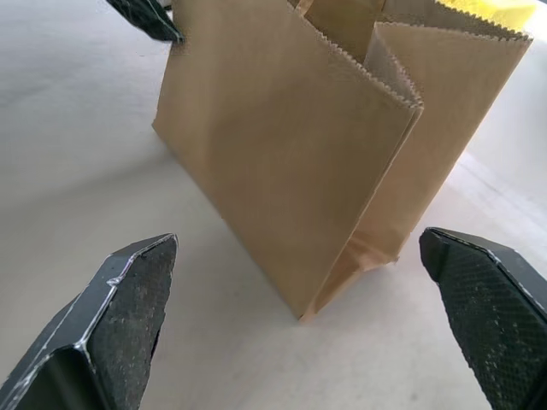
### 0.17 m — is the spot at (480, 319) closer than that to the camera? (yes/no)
yes

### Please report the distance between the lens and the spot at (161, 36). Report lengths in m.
0.224 m

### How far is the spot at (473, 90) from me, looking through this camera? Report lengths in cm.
14.4 cm

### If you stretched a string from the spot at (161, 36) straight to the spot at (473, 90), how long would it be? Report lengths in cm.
19.0 cm

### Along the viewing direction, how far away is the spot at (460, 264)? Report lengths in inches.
3.3 in

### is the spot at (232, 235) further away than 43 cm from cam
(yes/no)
no

